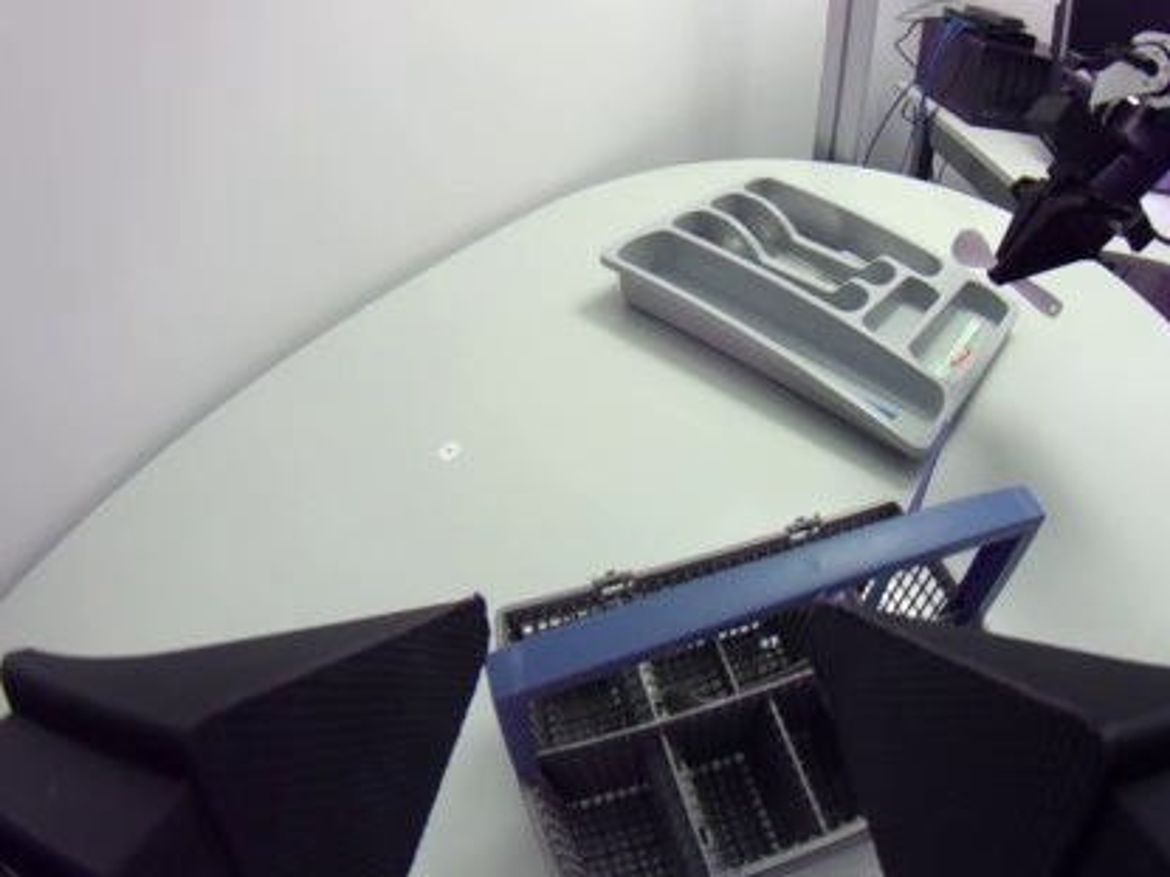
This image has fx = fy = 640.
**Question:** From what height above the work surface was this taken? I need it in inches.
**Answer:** 15.1 in.

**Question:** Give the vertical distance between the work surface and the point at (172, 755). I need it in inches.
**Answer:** 13.3 in.

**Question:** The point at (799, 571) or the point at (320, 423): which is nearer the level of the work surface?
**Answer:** The point at (320, 423).

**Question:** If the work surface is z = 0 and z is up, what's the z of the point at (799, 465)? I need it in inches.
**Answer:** 0.0 in.

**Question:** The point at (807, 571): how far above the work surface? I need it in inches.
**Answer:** 8.5 in.

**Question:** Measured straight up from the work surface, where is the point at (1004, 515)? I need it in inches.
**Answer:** 8.3 in.

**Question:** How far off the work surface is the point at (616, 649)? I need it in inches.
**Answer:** 8.4 in.

